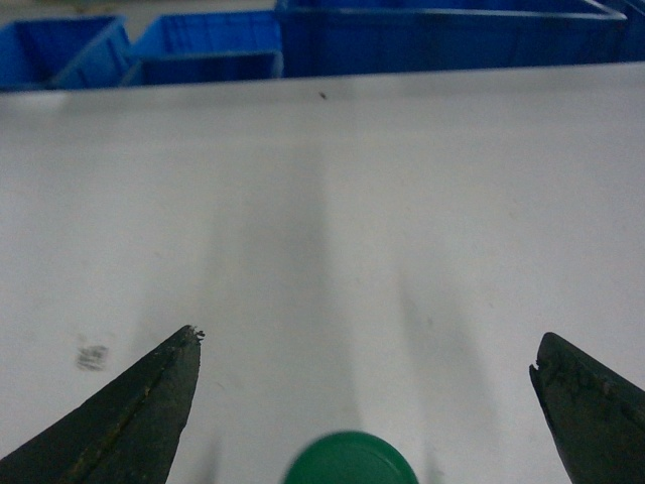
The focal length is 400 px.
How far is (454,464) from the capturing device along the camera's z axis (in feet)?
0.556

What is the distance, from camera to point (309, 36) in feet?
1.839

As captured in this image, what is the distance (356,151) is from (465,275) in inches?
4.68

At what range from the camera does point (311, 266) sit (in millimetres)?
230

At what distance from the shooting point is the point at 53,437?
0.214 feet

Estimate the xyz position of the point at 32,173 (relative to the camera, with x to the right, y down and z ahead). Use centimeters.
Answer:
(-21.4, -5.5, 28.8)

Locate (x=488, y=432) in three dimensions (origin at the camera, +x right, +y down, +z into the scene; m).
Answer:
(0.069, 0.080, 0.176)

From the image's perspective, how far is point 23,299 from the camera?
0.740 ft

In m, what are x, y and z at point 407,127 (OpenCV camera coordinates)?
(0.057, -0.091, 0.299)

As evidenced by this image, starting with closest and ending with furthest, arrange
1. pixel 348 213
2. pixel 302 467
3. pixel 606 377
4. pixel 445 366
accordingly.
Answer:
pixel 606 377
pixel 302 467
pixel 445 366
pixel 348 213

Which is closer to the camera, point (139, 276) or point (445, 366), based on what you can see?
point (445, 366)

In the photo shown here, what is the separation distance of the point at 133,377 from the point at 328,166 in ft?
0.716

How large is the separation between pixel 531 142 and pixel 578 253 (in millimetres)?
97

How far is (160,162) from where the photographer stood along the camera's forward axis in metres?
0.287

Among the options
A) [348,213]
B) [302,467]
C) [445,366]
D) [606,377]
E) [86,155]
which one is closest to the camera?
[606,377]

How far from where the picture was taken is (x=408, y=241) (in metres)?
0.238

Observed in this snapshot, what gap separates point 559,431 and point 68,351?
22.0 cm

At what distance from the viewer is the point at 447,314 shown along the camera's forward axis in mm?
210

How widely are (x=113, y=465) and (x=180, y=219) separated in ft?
0.671

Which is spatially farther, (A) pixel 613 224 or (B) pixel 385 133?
(B) pixel 385 133

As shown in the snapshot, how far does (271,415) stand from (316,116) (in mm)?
220

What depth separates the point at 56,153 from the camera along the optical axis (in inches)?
11.78

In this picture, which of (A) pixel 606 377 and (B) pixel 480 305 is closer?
(A) pixel 606 377
